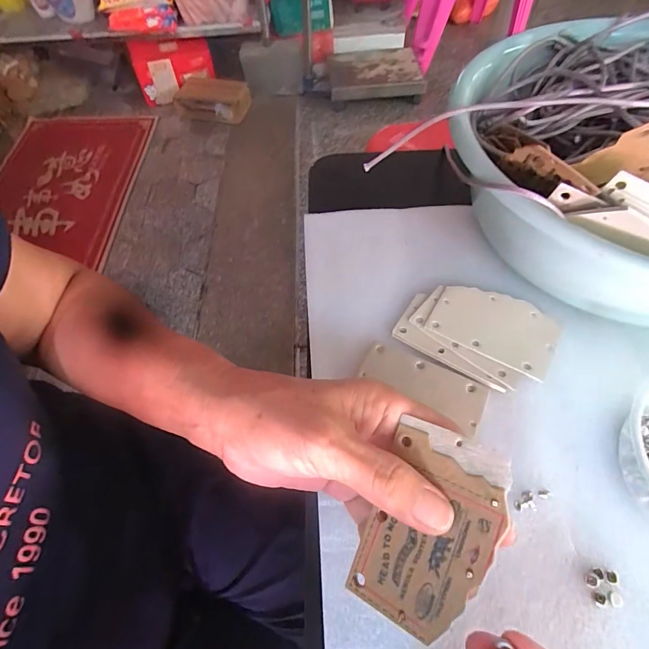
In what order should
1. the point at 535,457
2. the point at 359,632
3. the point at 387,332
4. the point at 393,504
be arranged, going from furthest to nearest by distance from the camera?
the point at 387,332, the point at 535,457, the point at 359,632, the point at 393,504

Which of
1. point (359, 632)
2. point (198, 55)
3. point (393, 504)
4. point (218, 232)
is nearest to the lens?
point (393, 504)

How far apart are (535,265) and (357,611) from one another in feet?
0.79

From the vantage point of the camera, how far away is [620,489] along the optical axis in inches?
9.10

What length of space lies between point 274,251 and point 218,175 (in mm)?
501

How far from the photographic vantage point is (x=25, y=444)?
21.9 centimetres

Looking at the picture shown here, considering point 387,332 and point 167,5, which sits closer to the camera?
point 387,332

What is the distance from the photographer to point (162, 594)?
12.68 inches

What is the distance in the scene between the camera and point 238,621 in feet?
1.18

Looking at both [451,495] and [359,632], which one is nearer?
[451,495]

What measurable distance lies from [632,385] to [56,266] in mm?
411

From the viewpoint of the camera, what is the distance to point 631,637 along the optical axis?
19.8 centimetres

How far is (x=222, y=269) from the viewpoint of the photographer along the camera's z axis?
1.30m

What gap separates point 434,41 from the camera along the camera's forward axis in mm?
1849

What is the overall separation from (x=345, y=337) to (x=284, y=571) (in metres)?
0.23

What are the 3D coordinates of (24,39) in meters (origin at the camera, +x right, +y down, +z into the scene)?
(-1.380, -1.310, 1.816)

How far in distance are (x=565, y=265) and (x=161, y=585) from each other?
387 mm

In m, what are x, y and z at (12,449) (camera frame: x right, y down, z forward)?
(-0.167, 0.067, 0.211)

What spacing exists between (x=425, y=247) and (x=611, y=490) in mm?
205

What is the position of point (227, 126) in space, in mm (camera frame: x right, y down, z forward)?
(-451, -927, 1842)

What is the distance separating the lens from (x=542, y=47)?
0.33 m

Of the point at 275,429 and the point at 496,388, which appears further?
the point at 496,388

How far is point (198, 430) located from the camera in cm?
21.5
